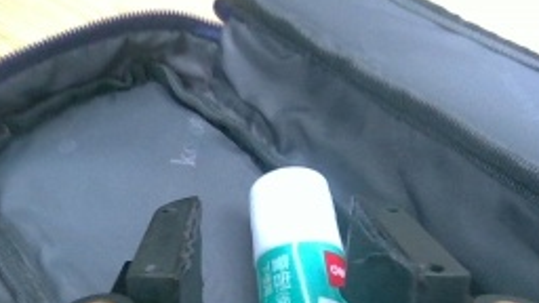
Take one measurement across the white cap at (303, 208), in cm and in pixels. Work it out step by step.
Physical span: about 2.4 cm
Edge pixels: (250, 216), (332, 204)
Span in pixels = sqrt((332 - 250)^2 + (216 - 204)^2) = 83 px
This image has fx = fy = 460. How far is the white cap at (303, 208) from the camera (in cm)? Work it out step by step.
Distance from the camera = focal length * physical span / span in pixels = 460 * 2.4 / 83 = 13.3 cm
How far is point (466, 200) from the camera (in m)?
0.129
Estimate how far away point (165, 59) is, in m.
0.191
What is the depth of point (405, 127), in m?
0.141
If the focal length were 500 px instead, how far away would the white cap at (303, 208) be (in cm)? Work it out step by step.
Distance from the camera = focal length * physical span / span in pixels = 500 * 2.4 / 83 = 14.5 cm
